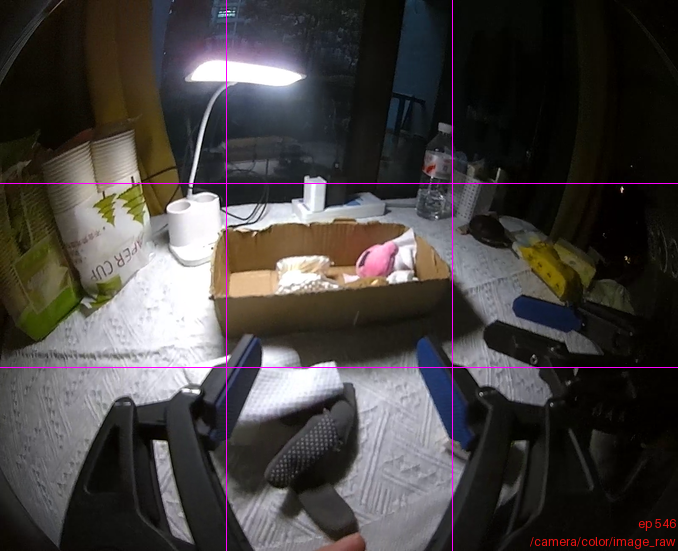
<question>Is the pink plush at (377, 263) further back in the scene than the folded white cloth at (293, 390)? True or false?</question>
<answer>True.</answer>
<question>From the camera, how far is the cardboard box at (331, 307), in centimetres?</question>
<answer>25.4 centimeters.</answer>
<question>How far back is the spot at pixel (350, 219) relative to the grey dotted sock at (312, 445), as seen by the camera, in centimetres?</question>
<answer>19.5 centimeters.</answer>
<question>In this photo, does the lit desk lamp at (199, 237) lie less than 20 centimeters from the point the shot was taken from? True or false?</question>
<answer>False.</answer>
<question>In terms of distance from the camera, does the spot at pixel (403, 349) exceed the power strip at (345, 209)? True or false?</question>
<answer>False.</answer>
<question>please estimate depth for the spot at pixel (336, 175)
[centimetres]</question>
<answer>46.2 centimeters.</answer>
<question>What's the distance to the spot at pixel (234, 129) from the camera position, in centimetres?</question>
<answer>44.1 centimeters.</answer>
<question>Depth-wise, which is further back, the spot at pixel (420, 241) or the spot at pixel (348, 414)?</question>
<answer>The spot at pixel (420, 241).</answer>
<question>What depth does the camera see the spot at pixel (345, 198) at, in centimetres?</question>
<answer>53.8 centimeters.</answer>
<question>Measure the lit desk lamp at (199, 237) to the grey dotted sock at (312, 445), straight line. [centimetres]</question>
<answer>34.3 centimeters.</answer>
